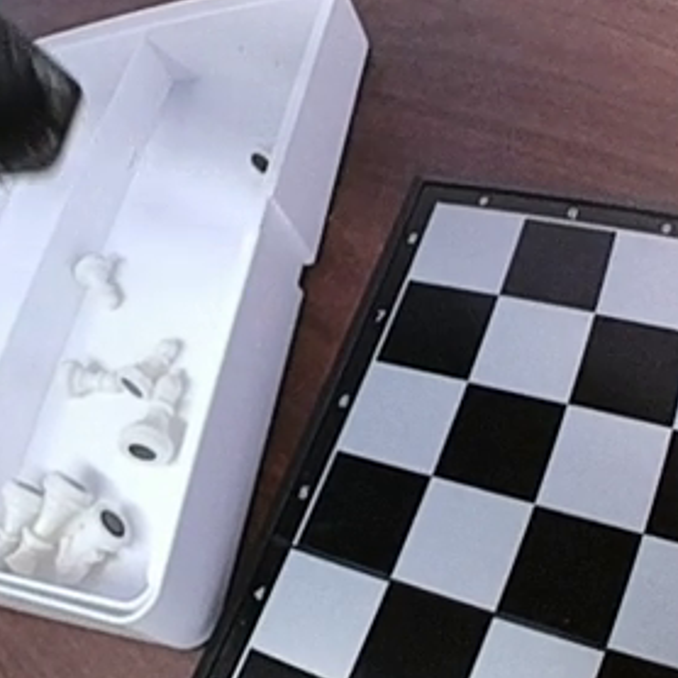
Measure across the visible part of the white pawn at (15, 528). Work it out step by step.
True size ≈ 2.7 cm
Opposite edges: (11, 553), (25, 483)
Size in pixels = √((25 - 11)² + (553 - 483)²) = 71 px
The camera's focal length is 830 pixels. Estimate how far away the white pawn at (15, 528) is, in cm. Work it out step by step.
Distance from the camera = focal length × true size / size in pixels = 830 × 2.7 / 71 = 31.6 cm
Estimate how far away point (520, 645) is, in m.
0.20
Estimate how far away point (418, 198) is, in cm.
28.2
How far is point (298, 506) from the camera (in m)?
0.25
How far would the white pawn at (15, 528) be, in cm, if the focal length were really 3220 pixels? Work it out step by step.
Distance from the camera = focal length × true size / size in pixels = 3220 × 2.7 / 71 = 122.5 cm
